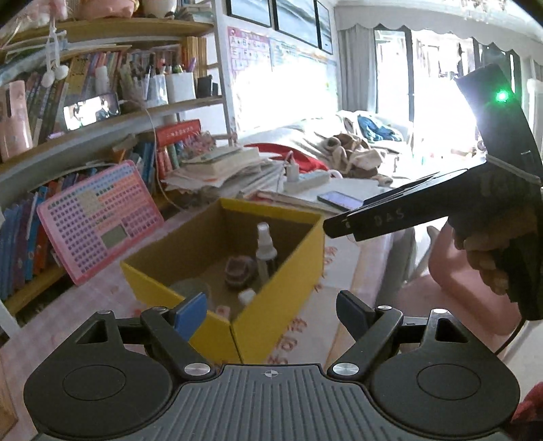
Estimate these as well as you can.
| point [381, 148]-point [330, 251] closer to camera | point [330, 251] |
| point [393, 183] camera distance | 1.69 meters |
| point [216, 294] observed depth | 0.43 meters |
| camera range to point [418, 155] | 3.12 meters |
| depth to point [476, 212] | 0.12 meters |
